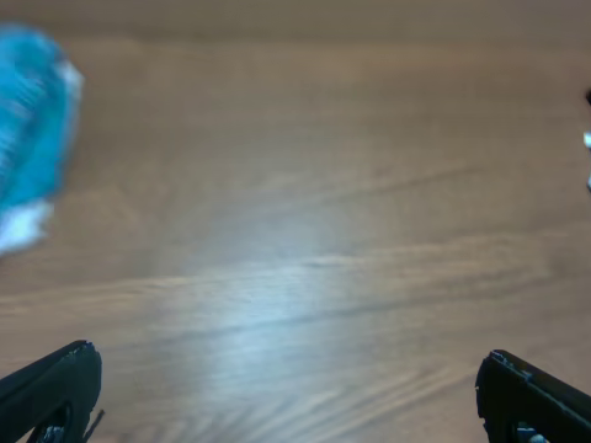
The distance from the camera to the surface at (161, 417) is 43 cm.
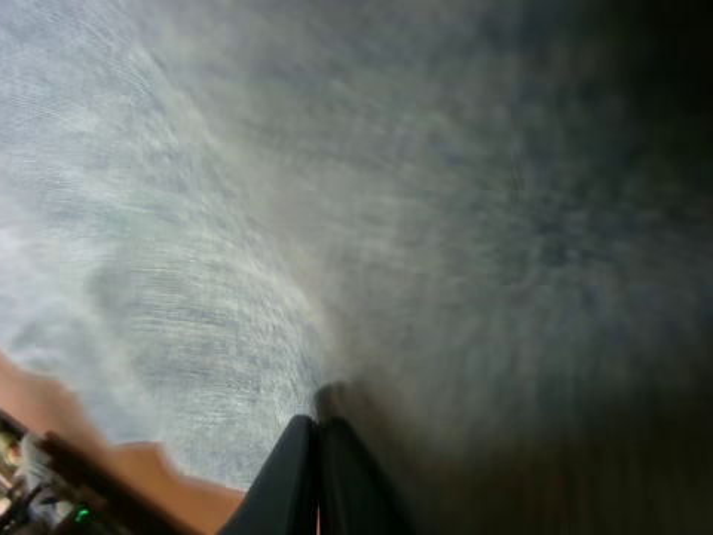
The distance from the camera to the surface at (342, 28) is 8 cm.
